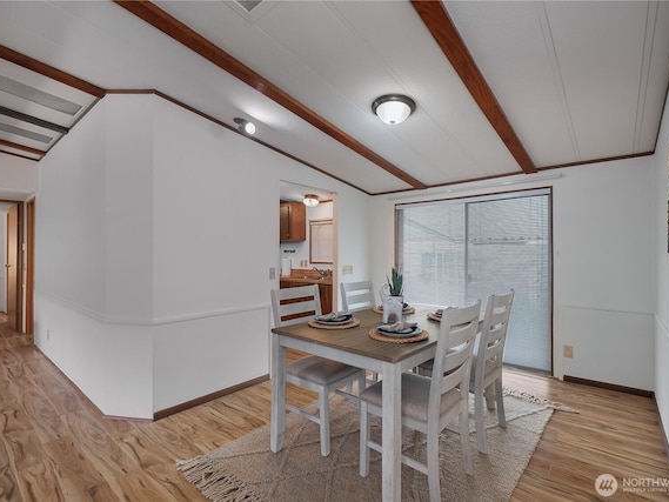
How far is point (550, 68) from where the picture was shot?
76.7 inches

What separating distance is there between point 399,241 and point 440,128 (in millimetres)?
2002

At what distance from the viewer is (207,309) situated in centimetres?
282

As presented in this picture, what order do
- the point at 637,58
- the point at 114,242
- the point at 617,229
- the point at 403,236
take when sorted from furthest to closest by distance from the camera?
the point at 403,236 > the point at 617,229 > the point at 114,242 > the point at 637,58

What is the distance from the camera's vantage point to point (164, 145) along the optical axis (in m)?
2.53

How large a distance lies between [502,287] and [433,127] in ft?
6.71

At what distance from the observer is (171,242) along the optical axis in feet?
8.43

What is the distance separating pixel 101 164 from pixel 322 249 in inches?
142

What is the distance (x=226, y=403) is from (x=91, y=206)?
1.96 meters

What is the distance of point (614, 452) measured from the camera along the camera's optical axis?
2.14 metres

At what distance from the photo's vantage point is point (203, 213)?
110 inches

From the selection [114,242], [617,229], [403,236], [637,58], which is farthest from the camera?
[403,236]

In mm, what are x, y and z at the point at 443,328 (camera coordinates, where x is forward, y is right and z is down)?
(1566, 503, 359)

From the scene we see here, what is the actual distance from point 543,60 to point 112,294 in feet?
10.4

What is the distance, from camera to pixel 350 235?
4420mm

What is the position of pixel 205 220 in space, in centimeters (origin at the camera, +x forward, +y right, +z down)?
(280, -109, -26)

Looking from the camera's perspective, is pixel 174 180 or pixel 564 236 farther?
pixel 564 236

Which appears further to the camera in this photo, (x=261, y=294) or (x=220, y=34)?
(x=261, y=294)

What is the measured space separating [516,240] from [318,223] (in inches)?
121

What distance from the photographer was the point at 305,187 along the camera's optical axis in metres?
3.89

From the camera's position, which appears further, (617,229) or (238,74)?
(617,229)

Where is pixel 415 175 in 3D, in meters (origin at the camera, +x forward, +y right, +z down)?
(3.84, 0.92, -0.85)

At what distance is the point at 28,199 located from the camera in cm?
469
